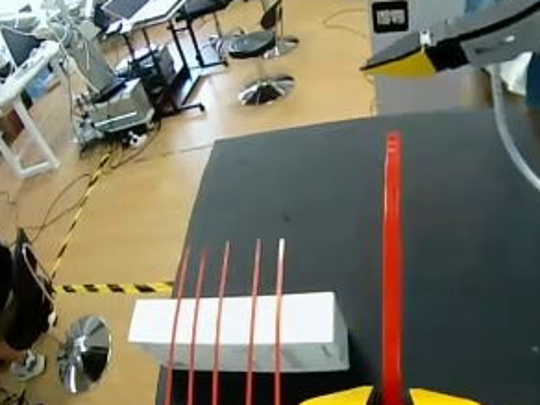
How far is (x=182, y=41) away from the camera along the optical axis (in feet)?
11.962

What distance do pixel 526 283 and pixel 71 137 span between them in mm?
3468

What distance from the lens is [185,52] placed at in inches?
133.37

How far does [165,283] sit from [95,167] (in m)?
1.329

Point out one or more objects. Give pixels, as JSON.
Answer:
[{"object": "red tape", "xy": [392, 267]}]

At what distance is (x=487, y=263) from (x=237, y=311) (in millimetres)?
363

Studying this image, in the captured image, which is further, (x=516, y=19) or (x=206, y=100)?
(x=206, y=100)

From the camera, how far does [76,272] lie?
6.459ft

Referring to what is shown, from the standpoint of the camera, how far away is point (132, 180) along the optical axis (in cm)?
234.6

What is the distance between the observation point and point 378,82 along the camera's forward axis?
67.61 inches

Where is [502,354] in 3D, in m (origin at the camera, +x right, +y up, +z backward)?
(0.289, -0.200, -0.413)

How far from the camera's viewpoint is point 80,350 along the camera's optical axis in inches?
61.43

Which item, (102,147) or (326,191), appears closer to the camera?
(326,191)

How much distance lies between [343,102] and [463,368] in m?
2.048

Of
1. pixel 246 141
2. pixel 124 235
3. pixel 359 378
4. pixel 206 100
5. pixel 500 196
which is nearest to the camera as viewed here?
pixel 359 378

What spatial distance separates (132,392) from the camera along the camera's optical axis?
4.613ft

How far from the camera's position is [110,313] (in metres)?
1.709

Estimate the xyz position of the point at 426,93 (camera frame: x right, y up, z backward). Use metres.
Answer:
(0.707, 0.526, -1.685)
